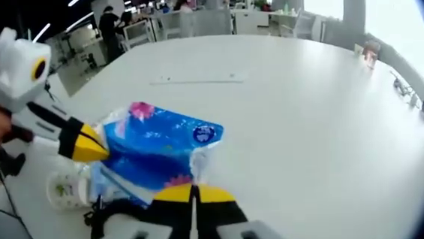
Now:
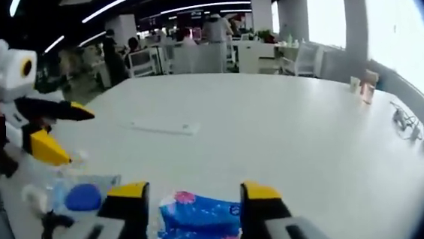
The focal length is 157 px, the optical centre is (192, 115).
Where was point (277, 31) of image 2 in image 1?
[270, 1]
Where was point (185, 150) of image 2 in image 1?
[246, 95]
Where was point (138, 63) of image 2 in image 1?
[133, 36]
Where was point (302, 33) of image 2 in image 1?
[297, 3]
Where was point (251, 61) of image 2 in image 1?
[249, 28]
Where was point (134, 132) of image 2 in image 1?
[177, 86]
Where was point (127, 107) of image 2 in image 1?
[151, 67]
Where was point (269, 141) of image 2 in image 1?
[311, 87]
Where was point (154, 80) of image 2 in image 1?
[168, 43]
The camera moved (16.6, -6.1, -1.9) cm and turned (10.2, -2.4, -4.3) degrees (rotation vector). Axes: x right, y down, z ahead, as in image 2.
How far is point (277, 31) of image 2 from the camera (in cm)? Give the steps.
Match in image 1: (270, 1)
Lens distortion: too large to triangulate
Estimated depth: about 447.9 cm
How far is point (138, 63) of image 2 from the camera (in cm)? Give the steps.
Match in image 1: (133, 36)
Lens distortion: too large to triangulate
Estimated depth: about 269.1 cm
